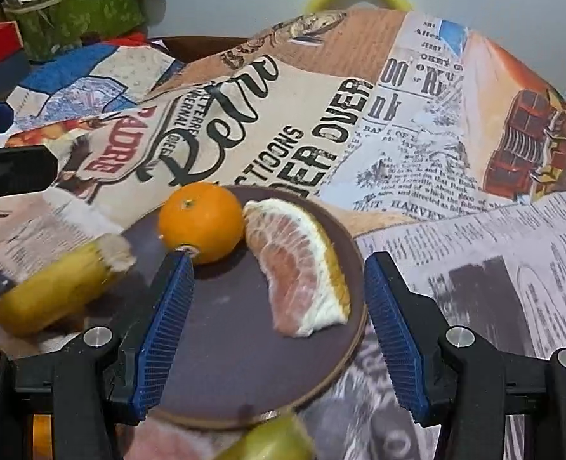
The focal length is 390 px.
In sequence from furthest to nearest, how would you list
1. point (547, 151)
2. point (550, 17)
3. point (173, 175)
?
point (550, 17) → point (547, 151) → point (173, 175)

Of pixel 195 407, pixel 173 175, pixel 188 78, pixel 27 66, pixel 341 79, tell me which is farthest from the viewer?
pixel 27 66

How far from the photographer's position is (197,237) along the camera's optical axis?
0.260m

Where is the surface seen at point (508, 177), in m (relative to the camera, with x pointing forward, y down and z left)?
(0.350, -0.045, -0.230)

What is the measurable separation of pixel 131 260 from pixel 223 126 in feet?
0.784

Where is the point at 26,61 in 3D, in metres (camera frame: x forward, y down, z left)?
(0.919, -0.477, 0.781)

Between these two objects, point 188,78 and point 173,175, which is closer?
point 173,175

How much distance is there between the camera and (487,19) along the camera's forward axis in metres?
1.117

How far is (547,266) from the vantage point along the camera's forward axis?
0.886 ft

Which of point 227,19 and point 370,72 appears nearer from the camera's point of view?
point 370,72

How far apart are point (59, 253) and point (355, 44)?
0.470 m

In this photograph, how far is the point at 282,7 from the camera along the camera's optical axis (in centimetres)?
136.5

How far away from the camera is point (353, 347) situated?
0.224 metres

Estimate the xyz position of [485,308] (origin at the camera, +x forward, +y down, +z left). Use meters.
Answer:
(0.250, 0.060, -0.143)

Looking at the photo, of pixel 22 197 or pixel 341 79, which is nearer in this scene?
pixel 22 197

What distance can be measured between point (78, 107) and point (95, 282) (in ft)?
2.550

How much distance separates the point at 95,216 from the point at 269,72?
0.304m

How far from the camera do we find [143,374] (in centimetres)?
7.2

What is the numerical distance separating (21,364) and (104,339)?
2.1 cm

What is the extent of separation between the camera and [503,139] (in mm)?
392

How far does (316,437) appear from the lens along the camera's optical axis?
200 millimetres

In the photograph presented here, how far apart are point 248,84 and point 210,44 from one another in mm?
534

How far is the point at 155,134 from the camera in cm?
41.2
